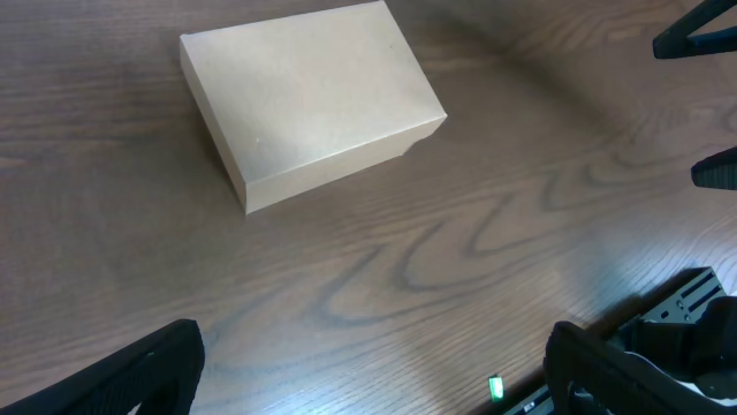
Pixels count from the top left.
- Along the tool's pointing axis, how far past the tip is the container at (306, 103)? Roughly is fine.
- Around 10 in.
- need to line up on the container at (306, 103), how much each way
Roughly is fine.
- Left 2 in, up 1 in.
